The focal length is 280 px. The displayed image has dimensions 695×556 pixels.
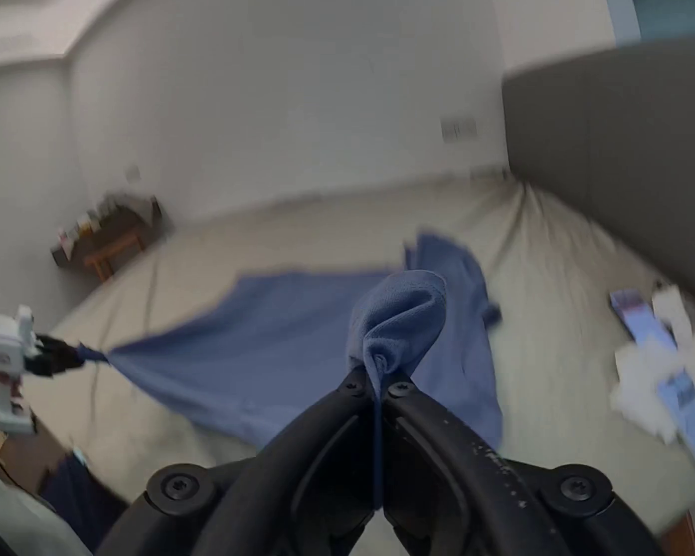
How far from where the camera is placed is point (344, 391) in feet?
0.304

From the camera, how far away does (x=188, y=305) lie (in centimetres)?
73.9

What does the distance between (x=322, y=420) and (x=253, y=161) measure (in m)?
1.659

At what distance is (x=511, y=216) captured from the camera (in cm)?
74.8

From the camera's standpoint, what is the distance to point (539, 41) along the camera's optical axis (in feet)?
1.981

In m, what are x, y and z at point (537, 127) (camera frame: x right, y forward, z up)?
(0.676, 0.759, 0.532)

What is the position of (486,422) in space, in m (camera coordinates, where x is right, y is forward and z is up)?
(0.156, 0.281, -0.176)

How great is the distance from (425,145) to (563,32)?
880 millimetres

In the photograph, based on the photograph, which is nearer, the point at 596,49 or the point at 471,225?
the point at 596,49

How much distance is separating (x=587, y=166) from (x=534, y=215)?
0.755 feet

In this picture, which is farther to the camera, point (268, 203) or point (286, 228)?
point (268, 203)

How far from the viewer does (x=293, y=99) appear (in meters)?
1.268

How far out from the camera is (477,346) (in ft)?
1.277

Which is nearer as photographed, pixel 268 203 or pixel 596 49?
pixel 596 49

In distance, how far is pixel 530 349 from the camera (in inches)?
13.84

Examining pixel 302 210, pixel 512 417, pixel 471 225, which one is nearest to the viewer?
pixel 512 417

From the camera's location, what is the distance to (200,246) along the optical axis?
48.47 inches

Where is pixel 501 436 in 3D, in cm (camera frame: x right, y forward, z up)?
(16.9, 26.3, -18.9)

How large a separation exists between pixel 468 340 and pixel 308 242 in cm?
65.6

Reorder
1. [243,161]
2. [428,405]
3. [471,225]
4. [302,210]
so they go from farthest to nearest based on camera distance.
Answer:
[243,161], [302,210], [471,225], [428,405]

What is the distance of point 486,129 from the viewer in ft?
3.875

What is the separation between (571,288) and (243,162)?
1.642 m

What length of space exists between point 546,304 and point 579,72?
2.038ft
